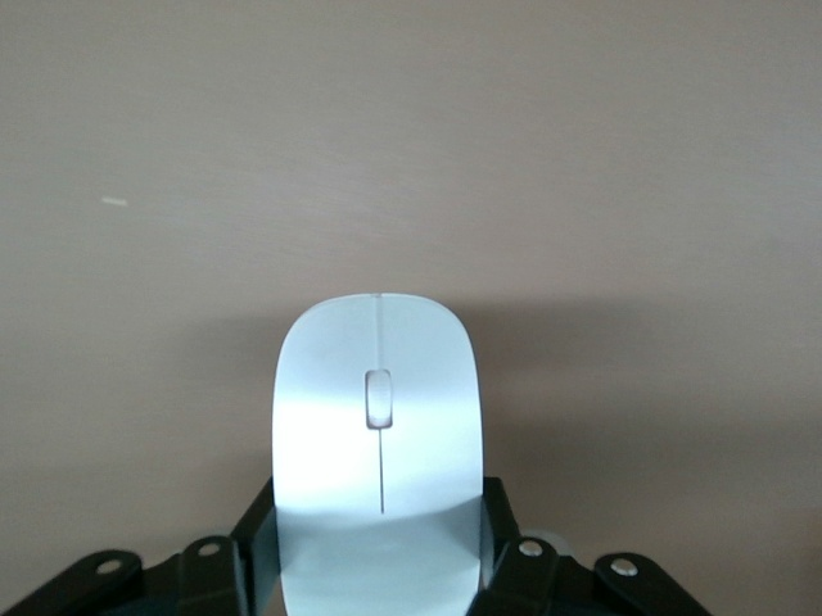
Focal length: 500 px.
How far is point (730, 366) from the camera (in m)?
0.226
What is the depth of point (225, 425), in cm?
21.6
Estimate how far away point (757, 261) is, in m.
0.221
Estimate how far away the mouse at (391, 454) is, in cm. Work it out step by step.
Real span ≈ 5.5 cm
Edge pixels: (272, 454), (482, 454)
Span in pixels = 482 - 272 = 210 px
Distance = focal length × real span / span in pixels = 500 × 5.5 / 210 = 13.1 cm
